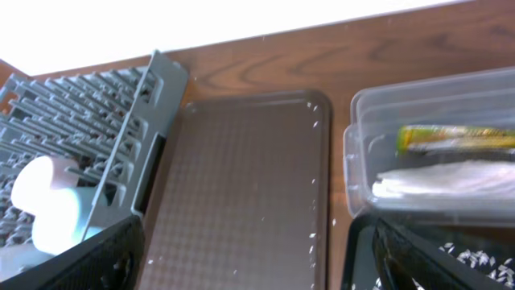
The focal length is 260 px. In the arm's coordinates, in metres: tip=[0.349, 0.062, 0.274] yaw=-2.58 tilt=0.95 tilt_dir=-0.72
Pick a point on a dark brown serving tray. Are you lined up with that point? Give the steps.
Dark brown serving tray: pixel (236, 234)
Going straight down, the gripper lands at: (337, 266)
Offset right in the picture ≈ -0.138 m
Offset up in the picture ≈ 0.043 m
Picture right, in the arm's axes = (cos(yaw), sin(yaw)) = (cos(-2.58), sin(-2.58)) = (-0.846, -0.533)
Picture up, in the arm's axes = (-sin(yaw), cos(yaw)) = (0.533, -0.846)
Move = offset right × picture right + offset up × picture up = -0.138 × (-0.846, -0.533) + 0.043 × (0.533, -0.846) = (0.140, 0.037) m
Target = tip + move = (0.349, 0.062) + (0.140, 0.037) = (0.489, 0.099) m
Distance to move = √(0.140² + 0.037²) = 0.145 m
Lined up (within 0.02 m)? 0.145 ≥ 0.02, so no
